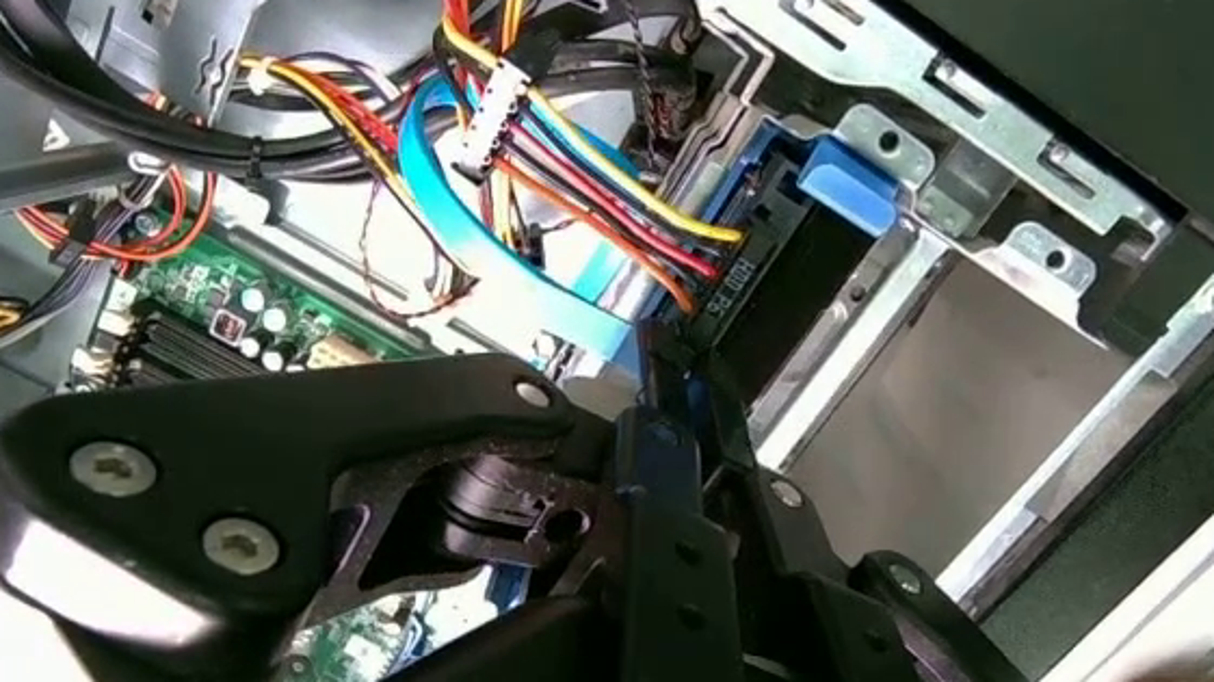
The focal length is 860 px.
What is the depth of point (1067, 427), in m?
0.151
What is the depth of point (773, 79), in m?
0.163
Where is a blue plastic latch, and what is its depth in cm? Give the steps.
Position in the image: (836, 178)
Opposite edges: (809, 160), (894, 216)
Size in pixels = √((894 - 809)² + (216 - 160)²) = 102 px
Real size ≈ 1.7 cm
Depth = focal length × real size / size in pixels = 860 × 1.7 / 102 = 14.3 cm
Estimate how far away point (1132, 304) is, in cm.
13.8
